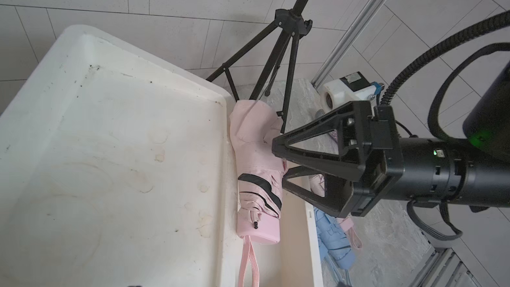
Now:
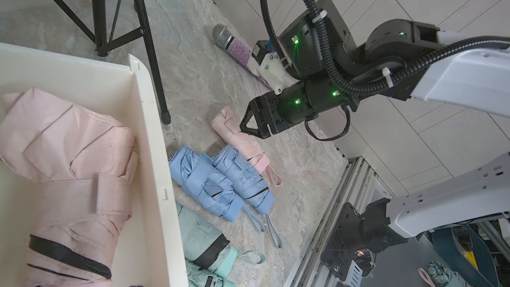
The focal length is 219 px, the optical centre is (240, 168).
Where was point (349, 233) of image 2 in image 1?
out of view
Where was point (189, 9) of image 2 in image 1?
[299, 96]
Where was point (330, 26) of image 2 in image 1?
moved
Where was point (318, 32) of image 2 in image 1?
moved
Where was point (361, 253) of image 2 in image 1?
out of view
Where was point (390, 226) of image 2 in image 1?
out of view
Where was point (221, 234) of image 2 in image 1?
hidden
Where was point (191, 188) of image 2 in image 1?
hidden
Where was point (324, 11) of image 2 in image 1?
moved
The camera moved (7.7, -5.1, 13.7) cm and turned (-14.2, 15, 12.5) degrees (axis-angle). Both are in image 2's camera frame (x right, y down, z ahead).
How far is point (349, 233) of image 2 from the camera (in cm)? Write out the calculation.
Match in image 1: out of view, so can't triangulate
Depth by eye ≈ 52.7 cm
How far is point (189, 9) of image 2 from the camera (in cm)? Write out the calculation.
Match in image 1: (299, 96)
Lens distortion: small, but non-square pixels can throw off triangulation
Depth by eye ≈ 61.2 cm
